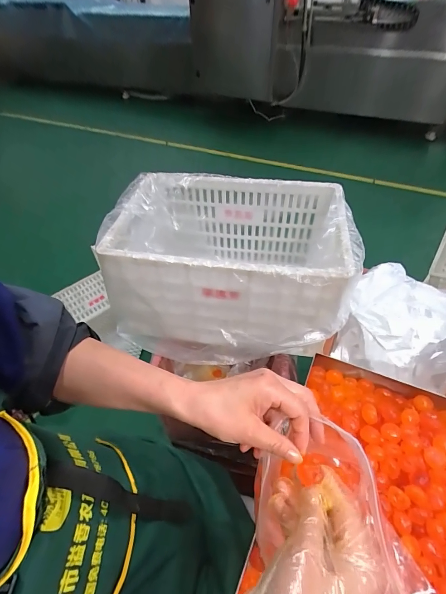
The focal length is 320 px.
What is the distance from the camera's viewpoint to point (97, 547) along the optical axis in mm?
353

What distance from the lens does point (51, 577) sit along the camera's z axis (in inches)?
11.80

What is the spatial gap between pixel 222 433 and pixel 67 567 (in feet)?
0.69

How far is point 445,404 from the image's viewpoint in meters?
0.48

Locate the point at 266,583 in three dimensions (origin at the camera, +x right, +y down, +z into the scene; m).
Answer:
(0.031, 0.204, 0.226)

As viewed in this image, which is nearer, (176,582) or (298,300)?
(176,582)

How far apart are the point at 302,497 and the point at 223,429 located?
93mm

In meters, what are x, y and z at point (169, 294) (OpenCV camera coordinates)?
(-0.111, -0.006, 0.657)

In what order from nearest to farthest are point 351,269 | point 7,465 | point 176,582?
point 7,465 → point 176,582 → point 351,269

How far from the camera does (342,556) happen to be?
24.1 cm

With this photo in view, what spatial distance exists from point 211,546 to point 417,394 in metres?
0.39

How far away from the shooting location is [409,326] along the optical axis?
0.65 meters

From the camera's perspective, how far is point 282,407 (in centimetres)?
29.7

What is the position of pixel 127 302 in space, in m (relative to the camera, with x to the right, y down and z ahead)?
(-0.204, 0.012, 0.677)

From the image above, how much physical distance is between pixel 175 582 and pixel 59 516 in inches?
7.69

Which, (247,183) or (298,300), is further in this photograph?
(247,183)

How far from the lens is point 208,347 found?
72.4 centimetres

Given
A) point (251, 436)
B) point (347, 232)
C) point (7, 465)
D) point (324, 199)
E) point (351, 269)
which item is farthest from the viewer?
point (324, 199)

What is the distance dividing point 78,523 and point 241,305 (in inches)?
16.64

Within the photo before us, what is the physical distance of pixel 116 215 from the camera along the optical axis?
0.65m

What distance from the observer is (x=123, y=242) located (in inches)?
24.56

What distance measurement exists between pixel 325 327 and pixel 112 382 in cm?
43.1
